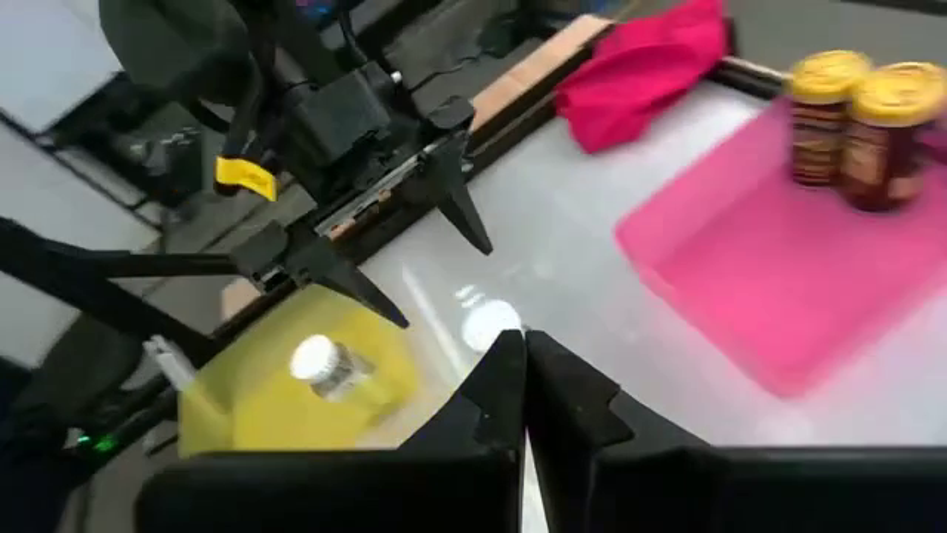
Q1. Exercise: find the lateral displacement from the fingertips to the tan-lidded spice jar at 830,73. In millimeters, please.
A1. 247 right

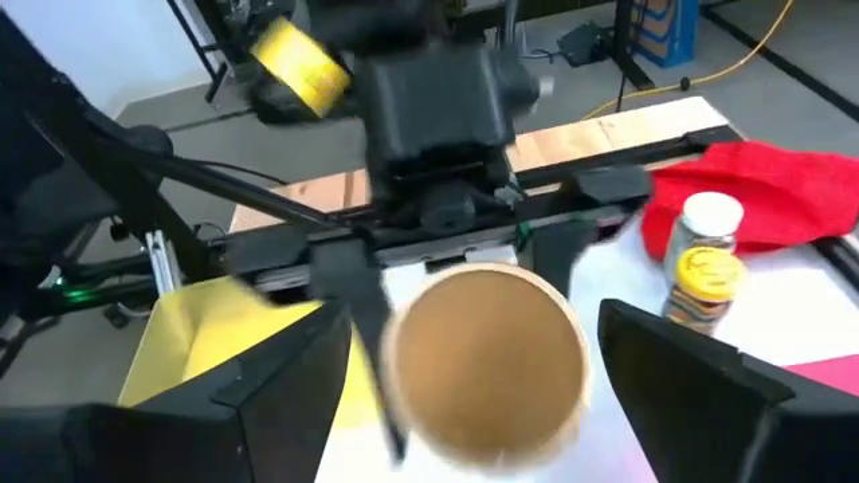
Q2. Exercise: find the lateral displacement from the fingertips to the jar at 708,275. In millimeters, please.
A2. 202 right

